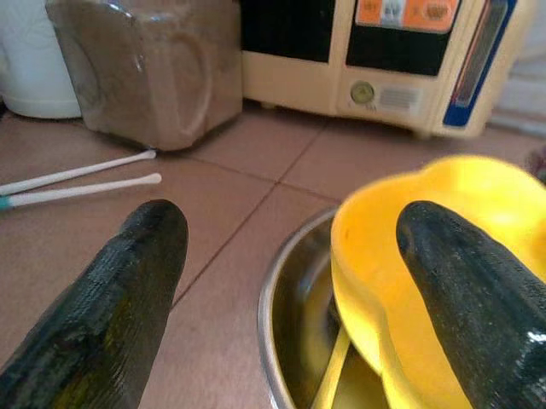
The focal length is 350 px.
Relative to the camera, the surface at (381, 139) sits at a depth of 32 centimeters.
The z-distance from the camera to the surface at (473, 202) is 17 centimeters.
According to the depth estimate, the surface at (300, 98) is 31 centimeters from the camera.
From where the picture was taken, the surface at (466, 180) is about 17 centimeters away.
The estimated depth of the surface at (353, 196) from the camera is 15 centimeters.
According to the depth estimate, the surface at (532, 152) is 31 centimeters from the camera.
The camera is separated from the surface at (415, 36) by 25 centimeters.
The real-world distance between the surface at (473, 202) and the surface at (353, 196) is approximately 7 centimeters.
